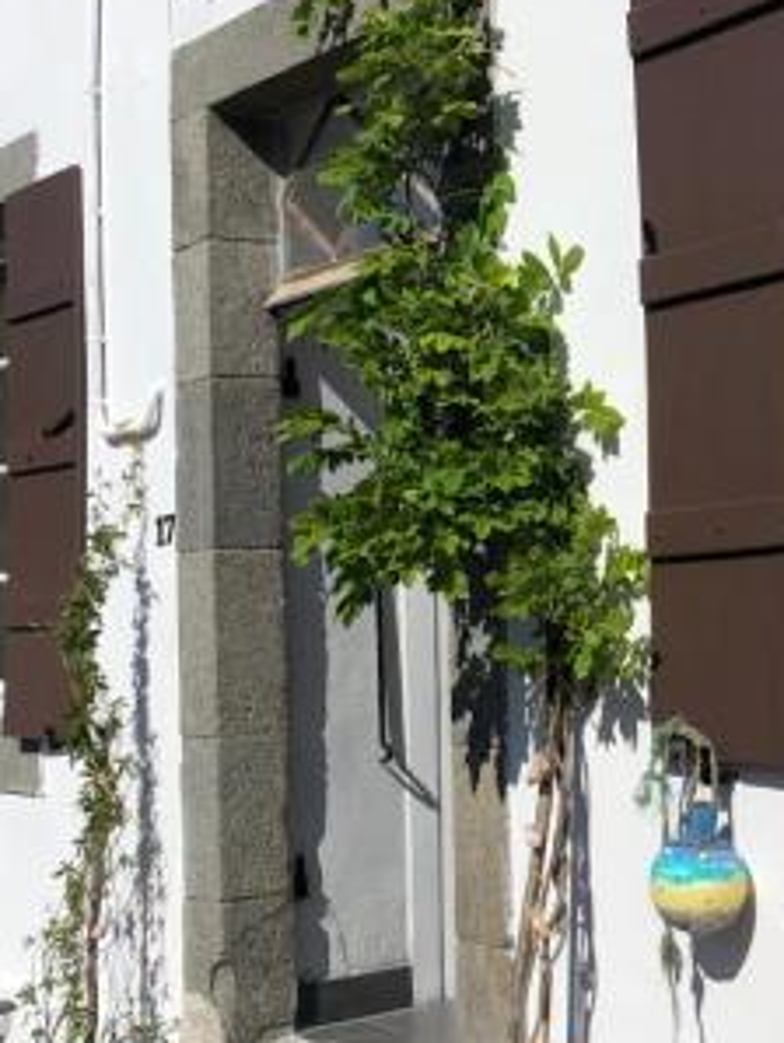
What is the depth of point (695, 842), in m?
3.959
